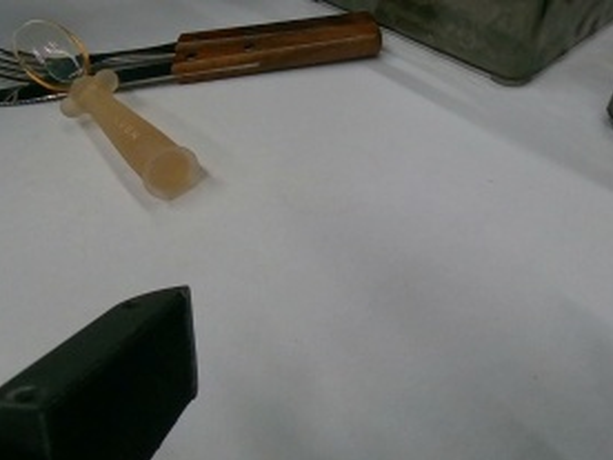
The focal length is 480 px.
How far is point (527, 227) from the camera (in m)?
0.163
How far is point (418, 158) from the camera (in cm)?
18.6
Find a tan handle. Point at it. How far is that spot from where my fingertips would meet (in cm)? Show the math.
Where the fingertips would meet: pixel (415, 295), depth ≈ 11.2 cm
Tan handle: pixel (240, 50), depth ≈ 22.4 cm
Forward = object depth − fingertip depth = 22.4 − 11.2 = 11.2 cm
Right of the fingertips ≈ -7.2 cm
Down from the fingertips ≈ -10.8 cm
Total distance = √(forward² + right² + down²) = √(11.2² + (-7.2)² + (-10.8)²) = 17.1 cm
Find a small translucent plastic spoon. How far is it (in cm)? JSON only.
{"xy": [52, 56], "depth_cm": 24.7}
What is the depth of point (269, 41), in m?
0.228
